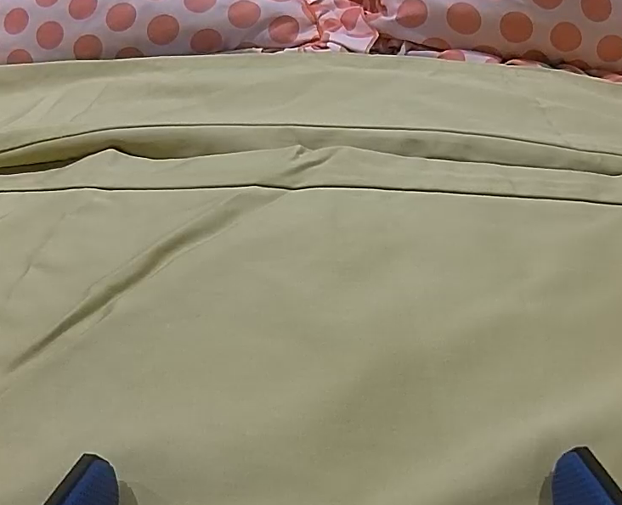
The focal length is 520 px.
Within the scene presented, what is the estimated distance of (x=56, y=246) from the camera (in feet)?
0.604

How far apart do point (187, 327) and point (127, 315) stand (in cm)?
2.1

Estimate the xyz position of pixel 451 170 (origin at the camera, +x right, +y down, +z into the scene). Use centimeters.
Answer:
(5.9, -3.6, 21.6)

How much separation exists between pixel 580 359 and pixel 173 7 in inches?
16.00

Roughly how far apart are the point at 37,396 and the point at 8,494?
0.105 ft

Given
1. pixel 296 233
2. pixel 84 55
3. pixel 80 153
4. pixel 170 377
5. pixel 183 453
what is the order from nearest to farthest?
pixel 183 453, pixel 170 377, pixel 296 233, pixel 80 153, pixel 84 55

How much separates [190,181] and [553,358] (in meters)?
0.155

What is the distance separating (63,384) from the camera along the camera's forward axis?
13.2 centimetres

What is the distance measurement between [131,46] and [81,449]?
1.253ft

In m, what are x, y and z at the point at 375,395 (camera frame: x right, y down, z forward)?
(0.016, 0.035, 0.124)

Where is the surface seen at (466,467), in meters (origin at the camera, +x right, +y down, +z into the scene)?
(0.035, 0.048, 0.107)

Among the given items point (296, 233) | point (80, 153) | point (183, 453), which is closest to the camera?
point (183, 453)

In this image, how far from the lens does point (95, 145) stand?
0.245 m

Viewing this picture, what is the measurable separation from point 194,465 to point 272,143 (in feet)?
0.547

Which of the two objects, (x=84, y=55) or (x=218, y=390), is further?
(x=84, y=55)

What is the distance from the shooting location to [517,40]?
0.376 m

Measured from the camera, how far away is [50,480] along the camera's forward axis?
4.16 inches

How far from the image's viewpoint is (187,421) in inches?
4.71

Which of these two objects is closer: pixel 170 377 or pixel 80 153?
pixel 170 377

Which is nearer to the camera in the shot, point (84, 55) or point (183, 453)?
point (183, 453)

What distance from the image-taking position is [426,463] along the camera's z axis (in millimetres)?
109

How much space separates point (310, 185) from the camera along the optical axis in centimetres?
20.7

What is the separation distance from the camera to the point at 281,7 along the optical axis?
1.382ft
